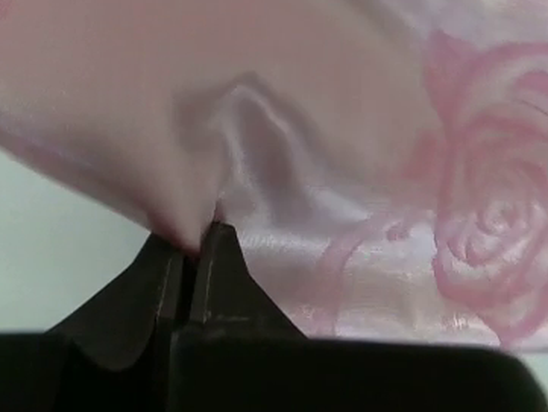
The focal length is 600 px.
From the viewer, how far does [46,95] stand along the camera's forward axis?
15.1 centimetres

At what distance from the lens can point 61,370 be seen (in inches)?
1.61

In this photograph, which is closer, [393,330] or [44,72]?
[44,72]

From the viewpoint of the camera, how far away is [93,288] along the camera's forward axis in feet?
0.667

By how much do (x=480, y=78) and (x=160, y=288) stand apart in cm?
13.1

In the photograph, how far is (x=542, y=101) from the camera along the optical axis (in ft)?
0.640

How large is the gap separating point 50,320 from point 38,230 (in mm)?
39

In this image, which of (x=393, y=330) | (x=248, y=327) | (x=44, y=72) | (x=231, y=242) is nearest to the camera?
(x=248, y=327)

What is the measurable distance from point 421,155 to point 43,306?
0.135 m

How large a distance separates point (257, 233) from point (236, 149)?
0.028m

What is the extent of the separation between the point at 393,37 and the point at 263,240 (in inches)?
2.81

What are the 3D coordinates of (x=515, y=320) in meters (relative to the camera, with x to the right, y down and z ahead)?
(0.089, 0.042, 0.231)

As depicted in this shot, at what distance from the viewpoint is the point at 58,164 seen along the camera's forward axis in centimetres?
16.3

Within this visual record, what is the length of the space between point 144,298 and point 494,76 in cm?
13.9

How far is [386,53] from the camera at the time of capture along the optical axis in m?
0.174

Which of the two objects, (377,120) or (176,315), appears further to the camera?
(377,120)

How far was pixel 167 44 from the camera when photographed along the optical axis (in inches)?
6.08

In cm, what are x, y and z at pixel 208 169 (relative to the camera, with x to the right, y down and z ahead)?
(-1.9, -1.0, 16.8)

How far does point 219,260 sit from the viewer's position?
0.113 m

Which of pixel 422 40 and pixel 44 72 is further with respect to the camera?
pixel 422 40

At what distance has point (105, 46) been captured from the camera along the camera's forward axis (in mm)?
150

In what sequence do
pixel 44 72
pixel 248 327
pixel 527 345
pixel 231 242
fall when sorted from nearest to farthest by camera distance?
pixel 248 327 < pixel 231 242 < pixel 44 72 < pixel 527 345

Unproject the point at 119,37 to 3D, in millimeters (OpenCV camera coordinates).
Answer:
(-40, -44, 151)
